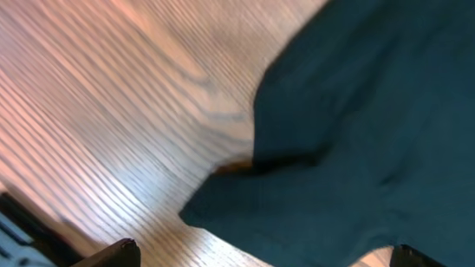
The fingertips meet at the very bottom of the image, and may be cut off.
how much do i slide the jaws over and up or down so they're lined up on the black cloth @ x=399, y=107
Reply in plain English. In the wrist camera view, aligning the jaws with the black cloth @ x=399, y=107 takes a move of 10.9 centimeters to the right and 0.7 centimeters up.
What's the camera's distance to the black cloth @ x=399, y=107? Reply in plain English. Along the camera's viewing axis, the black cloth @ x=399, y=107 is 22.9 centimeters out.
